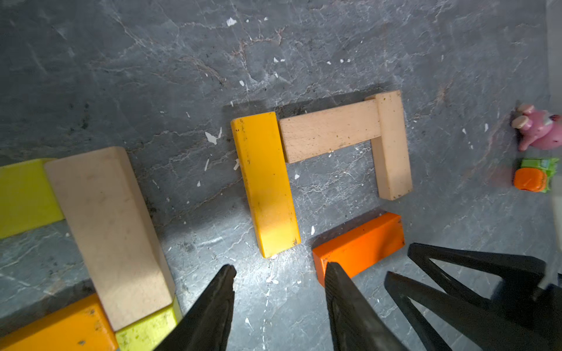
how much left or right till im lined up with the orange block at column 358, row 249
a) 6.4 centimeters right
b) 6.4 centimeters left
a
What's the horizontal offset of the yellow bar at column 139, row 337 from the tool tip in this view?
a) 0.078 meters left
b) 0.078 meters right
a
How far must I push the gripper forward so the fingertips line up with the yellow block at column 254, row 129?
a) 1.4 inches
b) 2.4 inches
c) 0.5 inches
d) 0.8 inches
b
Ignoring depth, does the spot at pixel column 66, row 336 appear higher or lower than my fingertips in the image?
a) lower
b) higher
a
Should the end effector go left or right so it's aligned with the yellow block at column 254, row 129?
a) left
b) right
a
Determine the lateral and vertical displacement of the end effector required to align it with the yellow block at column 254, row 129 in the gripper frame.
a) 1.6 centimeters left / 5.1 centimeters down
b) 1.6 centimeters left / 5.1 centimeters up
b
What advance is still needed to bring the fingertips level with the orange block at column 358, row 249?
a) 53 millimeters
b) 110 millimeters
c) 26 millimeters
a
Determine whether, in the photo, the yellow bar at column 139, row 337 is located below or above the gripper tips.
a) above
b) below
b
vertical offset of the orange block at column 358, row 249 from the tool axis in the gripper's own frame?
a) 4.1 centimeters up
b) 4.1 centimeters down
b
